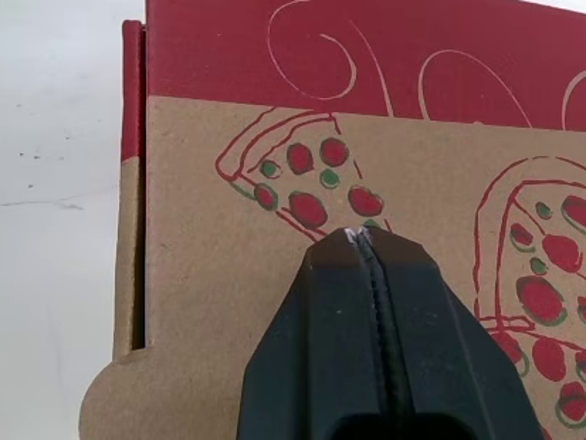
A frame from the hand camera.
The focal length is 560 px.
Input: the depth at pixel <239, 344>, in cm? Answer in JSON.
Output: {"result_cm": 9.0}
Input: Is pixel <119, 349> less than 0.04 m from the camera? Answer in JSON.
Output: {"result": false}
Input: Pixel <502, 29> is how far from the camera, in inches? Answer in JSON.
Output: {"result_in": 6.0}
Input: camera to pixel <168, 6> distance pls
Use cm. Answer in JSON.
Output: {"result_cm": 11.4}
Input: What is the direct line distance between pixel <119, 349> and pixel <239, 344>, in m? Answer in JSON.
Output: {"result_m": 0.018}
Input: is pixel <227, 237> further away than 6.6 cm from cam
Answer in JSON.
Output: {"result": true}
